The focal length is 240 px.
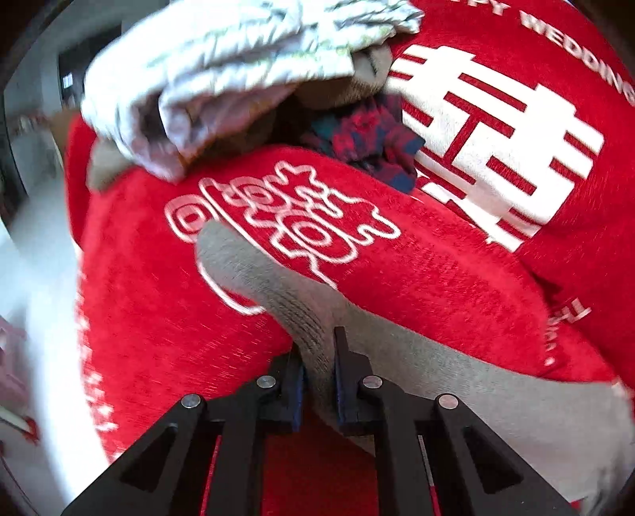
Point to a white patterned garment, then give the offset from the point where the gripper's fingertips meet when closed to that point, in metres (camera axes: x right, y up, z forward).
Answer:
[237,67], offset (-0.078, 0.229, 0.033)

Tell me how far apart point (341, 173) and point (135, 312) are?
24.4 cm

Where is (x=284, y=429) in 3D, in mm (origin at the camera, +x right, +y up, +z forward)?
(-11, -50, 65)

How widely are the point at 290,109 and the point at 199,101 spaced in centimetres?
17.6

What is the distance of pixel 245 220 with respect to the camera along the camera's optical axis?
20.6cm

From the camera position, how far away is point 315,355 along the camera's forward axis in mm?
96

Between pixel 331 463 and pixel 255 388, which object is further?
pixel 331 463

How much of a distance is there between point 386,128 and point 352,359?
0.312 m

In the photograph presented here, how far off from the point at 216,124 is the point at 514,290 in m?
0.362

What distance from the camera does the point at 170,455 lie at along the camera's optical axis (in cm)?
4.2

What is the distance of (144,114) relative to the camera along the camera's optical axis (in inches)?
5.67

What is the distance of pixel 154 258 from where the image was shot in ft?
0.567

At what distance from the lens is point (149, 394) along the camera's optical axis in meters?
0.110

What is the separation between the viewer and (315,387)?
3.92 inches

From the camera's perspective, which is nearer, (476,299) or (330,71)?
(476,299)

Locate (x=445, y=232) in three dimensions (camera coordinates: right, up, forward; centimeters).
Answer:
(13.2, 4.0, 23.1)

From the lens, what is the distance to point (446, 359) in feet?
0.451

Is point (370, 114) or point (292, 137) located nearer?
point (370, 114)
